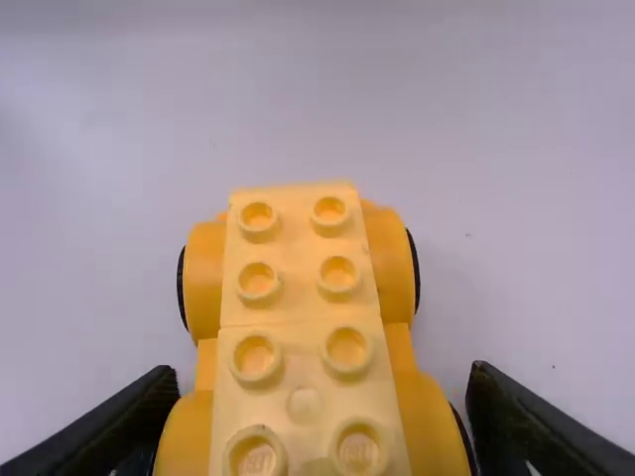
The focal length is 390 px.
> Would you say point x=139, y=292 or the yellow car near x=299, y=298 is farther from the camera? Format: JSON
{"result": "point x=139, y=292"}
